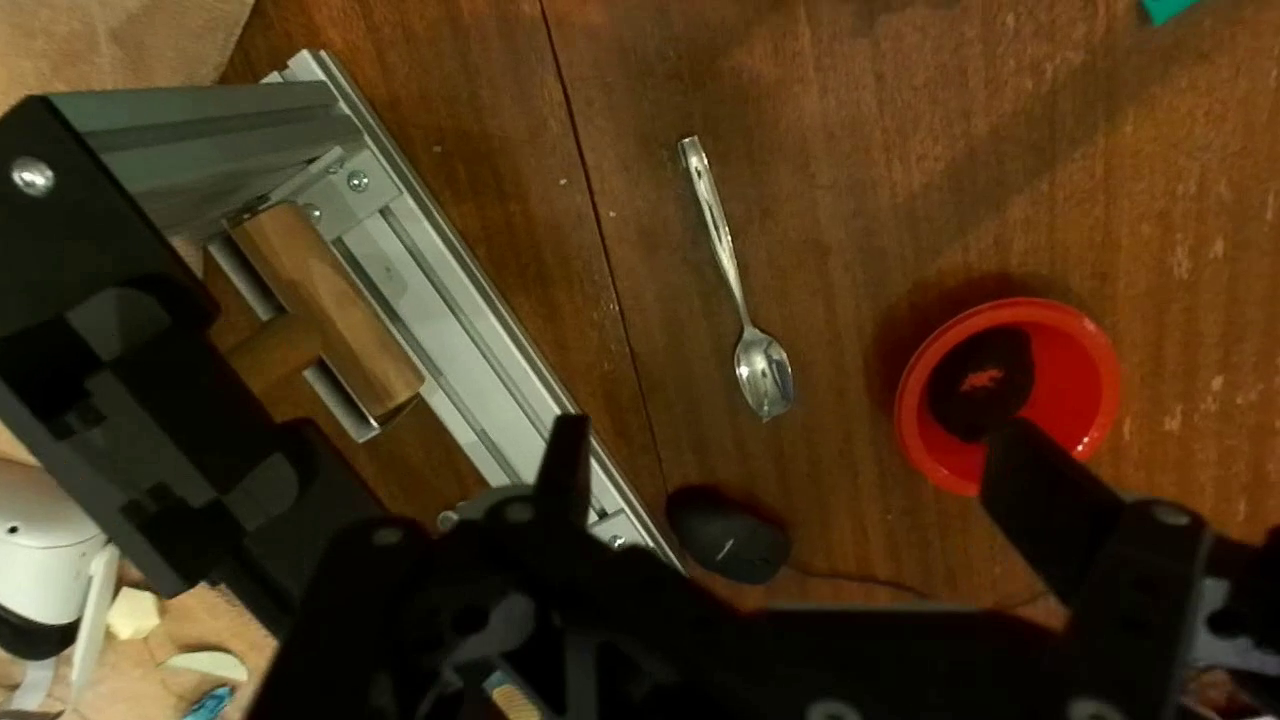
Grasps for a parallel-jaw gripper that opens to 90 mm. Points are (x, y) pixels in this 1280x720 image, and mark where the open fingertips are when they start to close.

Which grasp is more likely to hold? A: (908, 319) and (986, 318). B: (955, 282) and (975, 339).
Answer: B

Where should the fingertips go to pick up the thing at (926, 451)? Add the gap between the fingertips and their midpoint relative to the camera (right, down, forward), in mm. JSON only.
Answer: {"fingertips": [[962, 267], [1005, 341]], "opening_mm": 66, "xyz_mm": [239, -40, 517]}

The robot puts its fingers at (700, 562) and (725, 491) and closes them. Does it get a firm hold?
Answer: Yes

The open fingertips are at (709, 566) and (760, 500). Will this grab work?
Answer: Yes

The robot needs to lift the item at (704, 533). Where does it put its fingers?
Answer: [[688, 561], [767, 498]]

